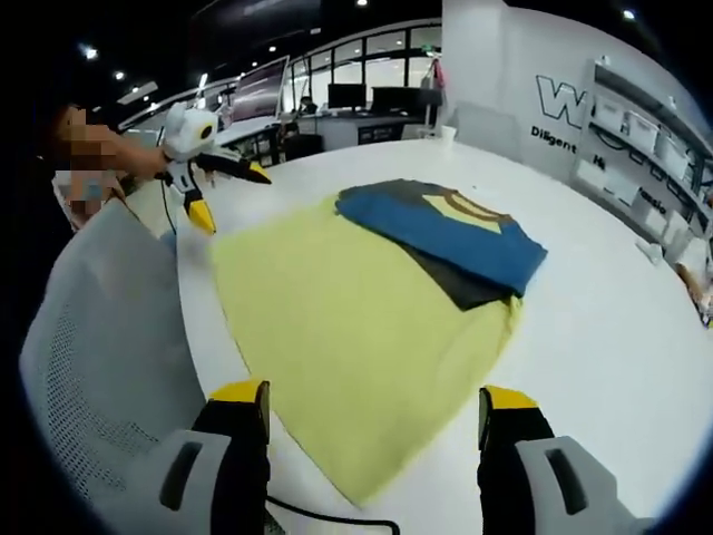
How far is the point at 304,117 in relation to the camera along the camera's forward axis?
7.502ft

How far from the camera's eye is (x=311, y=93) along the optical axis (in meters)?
4.20

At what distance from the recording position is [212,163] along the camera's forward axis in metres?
0.27

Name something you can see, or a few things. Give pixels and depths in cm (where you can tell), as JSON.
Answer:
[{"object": "garment", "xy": [446, 234], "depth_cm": 31.0}, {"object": "dark cable", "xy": [334, 518]}, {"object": "template", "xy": [334, 323], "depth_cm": 21.0}]

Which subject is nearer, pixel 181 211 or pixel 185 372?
pixel 185 372

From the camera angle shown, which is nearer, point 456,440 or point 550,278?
point 456,440

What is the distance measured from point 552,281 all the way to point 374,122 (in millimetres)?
2286

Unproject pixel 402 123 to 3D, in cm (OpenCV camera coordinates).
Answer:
(34.1, -164.1, 208.2)

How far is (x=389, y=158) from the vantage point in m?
0.62

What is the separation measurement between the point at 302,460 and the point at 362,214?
1.033 feet

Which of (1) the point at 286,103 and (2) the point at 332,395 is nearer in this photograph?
(2) the point at 332,395

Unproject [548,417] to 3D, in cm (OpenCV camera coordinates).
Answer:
(15.1, 11.8, 13.1)

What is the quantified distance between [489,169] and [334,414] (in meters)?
0.76

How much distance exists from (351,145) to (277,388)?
2.37 m

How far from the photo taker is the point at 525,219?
381 millimetres

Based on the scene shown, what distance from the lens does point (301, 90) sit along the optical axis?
162.13 inches

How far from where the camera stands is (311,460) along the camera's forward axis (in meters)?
0.12

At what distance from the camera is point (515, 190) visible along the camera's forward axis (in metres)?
0.50
